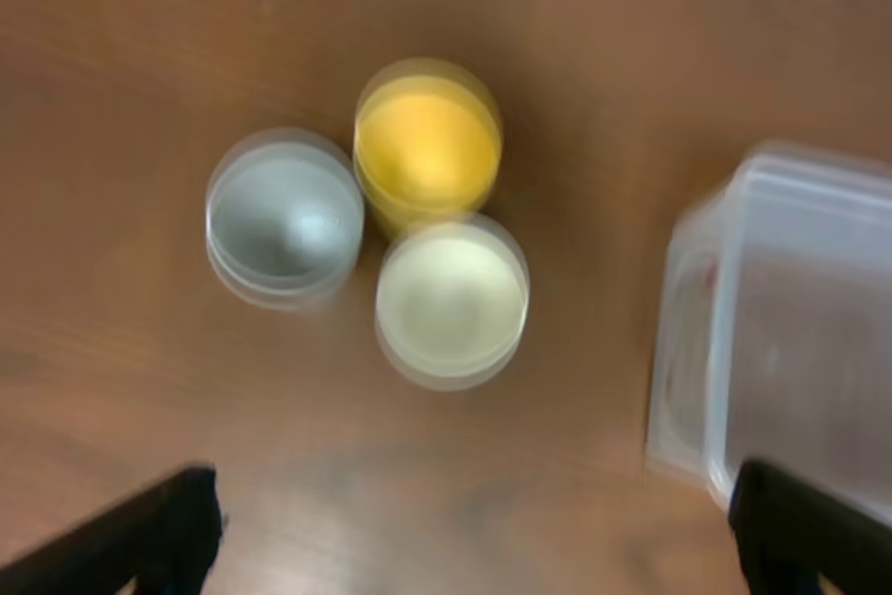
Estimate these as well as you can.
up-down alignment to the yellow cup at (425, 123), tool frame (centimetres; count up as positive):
3.0
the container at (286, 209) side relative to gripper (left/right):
left
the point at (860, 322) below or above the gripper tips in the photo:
above
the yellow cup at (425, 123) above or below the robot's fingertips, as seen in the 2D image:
above
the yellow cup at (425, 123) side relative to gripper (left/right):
left
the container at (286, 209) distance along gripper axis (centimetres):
23.0
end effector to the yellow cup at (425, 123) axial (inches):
8.9
